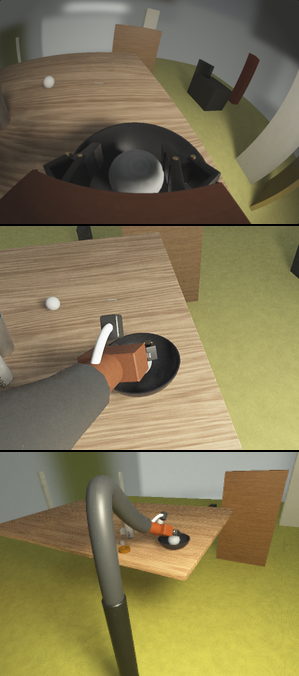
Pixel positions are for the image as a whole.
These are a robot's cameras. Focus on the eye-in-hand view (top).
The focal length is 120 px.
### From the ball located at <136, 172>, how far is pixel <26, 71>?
805 millimeters.

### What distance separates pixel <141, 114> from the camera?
280 millimeters.

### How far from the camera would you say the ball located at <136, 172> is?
99 millimeters.

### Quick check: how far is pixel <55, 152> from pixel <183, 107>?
1761 millimeters.

